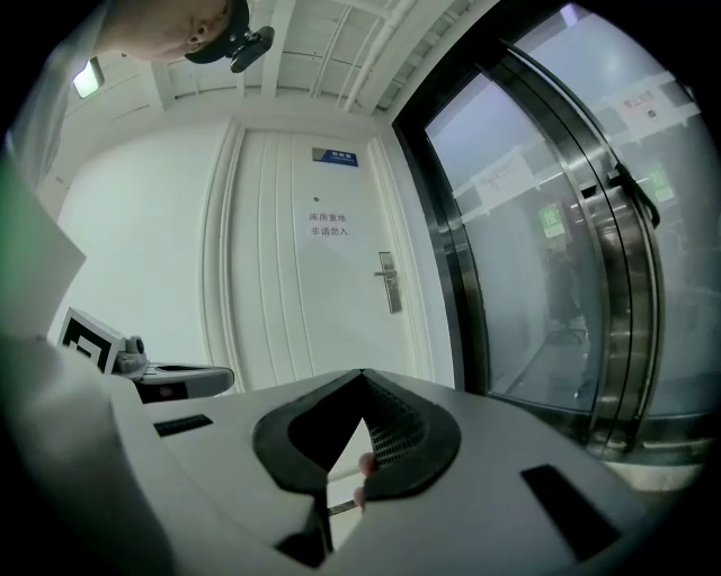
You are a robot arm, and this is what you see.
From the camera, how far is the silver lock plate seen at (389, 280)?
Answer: 88.9cm
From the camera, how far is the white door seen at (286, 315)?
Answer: 67.5cm
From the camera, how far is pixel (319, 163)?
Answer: 83.3cm
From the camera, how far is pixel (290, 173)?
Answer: 75.9cm
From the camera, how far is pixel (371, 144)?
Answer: 99.9cm
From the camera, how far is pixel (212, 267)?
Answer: 53.6cm
